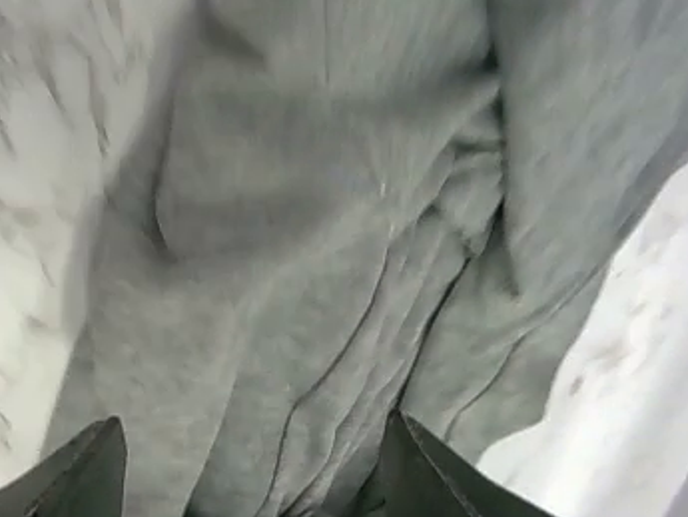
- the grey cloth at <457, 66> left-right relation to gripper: right
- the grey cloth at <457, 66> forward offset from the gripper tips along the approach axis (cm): 10.6
